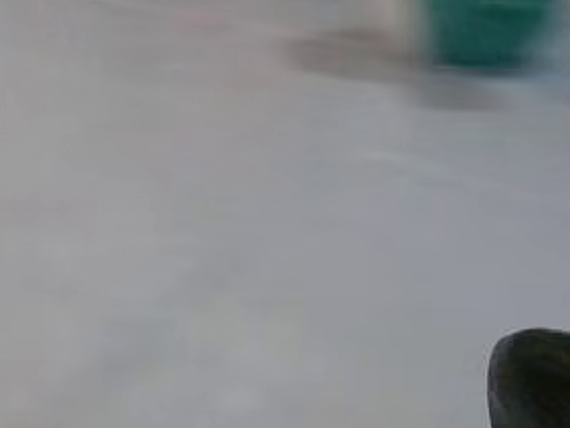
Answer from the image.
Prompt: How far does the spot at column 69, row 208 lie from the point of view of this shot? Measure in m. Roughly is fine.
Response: 0.22

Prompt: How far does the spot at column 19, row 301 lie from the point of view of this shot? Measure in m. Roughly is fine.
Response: 0.18

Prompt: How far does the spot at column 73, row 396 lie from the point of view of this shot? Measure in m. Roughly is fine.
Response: 0.15

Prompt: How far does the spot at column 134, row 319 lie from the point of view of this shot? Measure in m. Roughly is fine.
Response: 0.18

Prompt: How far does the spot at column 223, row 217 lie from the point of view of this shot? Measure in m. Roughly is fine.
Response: 0.22

